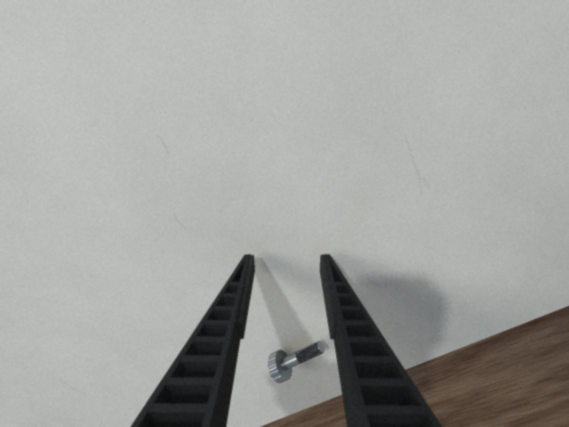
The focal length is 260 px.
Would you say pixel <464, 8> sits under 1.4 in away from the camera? No
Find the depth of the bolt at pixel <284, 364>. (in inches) Approx. 5.1 in
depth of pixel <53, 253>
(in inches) Approx. 4.4 in
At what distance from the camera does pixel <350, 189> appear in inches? Approx. 3.7 in
